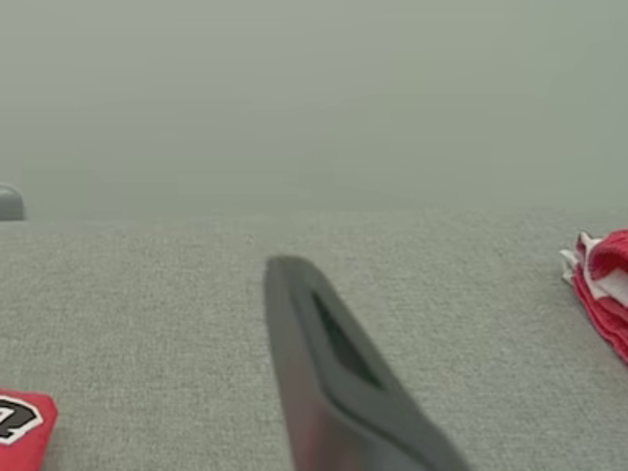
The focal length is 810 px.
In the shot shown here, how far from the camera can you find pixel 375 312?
0.402m

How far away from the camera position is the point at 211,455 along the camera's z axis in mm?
303

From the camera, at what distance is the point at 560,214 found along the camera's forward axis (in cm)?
53.4

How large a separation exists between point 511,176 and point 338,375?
0.819m

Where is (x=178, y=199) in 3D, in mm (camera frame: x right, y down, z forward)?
(-136, -36, 829)

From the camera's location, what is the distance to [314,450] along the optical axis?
0.301ft

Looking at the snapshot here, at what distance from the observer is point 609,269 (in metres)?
0.419

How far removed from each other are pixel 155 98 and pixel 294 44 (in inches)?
5.48

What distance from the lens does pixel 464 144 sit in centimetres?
86.1

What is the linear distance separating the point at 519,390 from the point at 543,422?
0.018 m

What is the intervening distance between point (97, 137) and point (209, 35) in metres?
0.150

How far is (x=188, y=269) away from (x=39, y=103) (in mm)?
412

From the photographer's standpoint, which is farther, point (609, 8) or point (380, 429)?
point (609, 8)

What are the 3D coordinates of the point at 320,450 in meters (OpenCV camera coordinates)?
(0.000, 0.023, 0.091)

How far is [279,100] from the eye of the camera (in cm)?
80.4

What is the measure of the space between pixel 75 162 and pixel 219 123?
15.0 cm

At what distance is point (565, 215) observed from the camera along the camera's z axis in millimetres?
536

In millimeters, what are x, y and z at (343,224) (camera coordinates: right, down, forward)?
(15, -6, 498)

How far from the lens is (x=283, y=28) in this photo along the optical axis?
771 millimetres
